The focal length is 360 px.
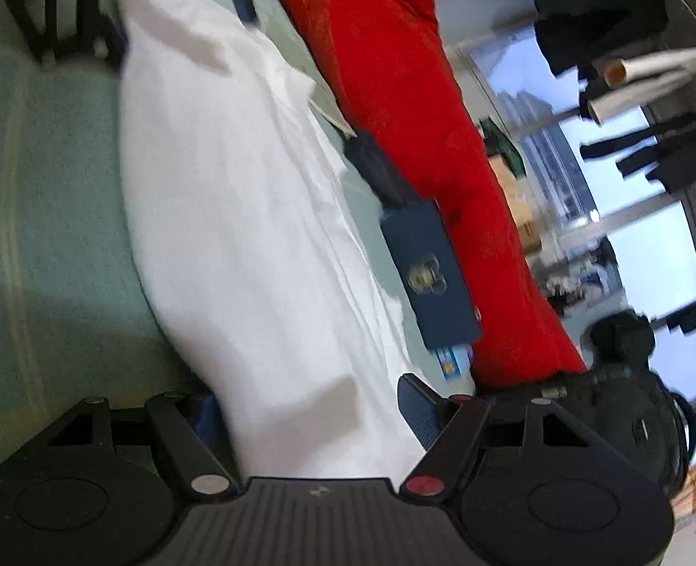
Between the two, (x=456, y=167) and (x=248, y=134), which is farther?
(x=456, y=167)

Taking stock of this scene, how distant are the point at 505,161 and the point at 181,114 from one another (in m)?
1.790

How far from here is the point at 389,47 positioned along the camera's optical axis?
0.605 meters

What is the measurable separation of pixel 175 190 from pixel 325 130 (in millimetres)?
327

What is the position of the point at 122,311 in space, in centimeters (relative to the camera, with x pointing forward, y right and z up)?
(11.0, -7.8, -0.9)

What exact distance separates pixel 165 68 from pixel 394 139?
0.454 meters

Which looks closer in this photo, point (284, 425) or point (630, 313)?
point (284, 425)

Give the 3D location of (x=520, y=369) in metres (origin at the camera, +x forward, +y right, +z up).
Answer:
(0.612, 0.321, -0.155)

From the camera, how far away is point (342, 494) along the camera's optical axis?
0.054 meters

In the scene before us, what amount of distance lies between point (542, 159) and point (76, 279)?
2.633 metres

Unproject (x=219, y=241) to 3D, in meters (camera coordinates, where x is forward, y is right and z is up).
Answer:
(0.166, -0.061, 0.020)

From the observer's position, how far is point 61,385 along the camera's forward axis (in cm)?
8.0

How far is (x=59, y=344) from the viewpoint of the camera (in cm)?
8.4

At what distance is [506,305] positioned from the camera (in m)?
0.600

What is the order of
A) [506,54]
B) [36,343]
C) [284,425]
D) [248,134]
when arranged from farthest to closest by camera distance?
[506,54] → [248,134] → [284,425] → [36,343]

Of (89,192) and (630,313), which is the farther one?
(630,313)

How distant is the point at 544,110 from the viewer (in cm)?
207.4

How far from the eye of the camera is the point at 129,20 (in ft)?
0.488

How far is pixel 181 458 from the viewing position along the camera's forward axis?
60mm

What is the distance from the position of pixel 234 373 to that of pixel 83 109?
134 mm

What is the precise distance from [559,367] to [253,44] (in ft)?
2.360

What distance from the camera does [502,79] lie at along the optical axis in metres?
2.150

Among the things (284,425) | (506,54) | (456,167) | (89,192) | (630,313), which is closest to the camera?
(89,192)
